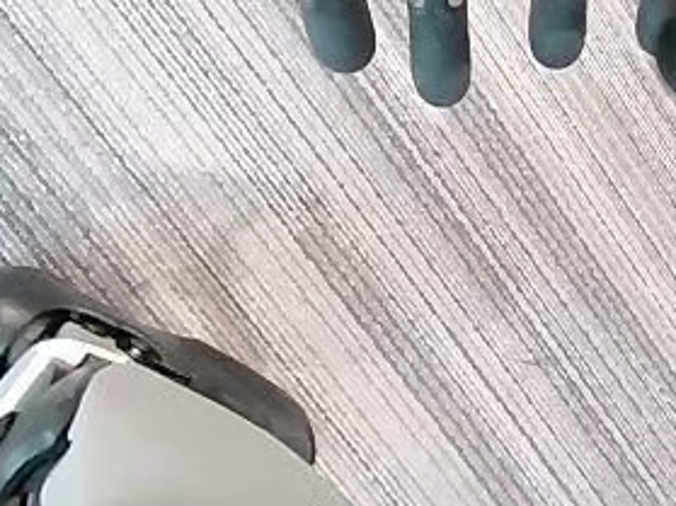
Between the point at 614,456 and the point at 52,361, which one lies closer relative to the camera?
the point at 52,361

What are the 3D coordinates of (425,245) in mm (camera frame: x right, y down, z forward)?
(56, -5, 464)

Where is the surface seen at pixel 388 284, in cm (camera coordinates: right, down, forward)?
(3.3, 1.9, 46.0)

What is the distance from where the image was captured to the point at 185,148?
442 mm

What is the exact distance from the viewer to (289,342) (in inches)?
17.71

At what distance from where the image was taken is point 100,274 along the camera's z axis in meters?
0.439

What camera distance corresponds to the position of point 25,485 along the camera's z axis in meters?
0.260

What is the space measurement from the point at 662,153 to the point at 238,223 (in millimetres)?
299

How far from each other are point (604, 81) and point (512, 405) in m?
0.233

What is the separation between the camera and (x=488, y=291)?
1.545 feet

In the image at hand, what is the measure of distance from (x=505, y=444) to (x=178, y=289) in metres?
0.225

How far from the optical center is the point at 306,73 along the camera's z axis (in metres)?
0.450

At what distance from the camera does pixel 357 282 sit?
456mm

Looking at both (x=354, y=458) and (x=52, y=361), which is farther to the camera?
(x=354, y=458)

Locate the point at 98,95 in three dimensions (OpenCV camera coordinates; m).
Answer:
(-0.130, -0.090, 0.436)

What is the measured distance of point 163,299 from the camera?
442mm

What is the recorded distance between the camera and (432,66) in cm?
16.2

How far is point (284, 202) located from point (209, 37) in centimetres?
10.5

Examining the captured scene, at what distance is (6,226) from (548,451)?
0.350 metres

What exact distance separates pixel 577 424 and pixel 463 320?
110 mm
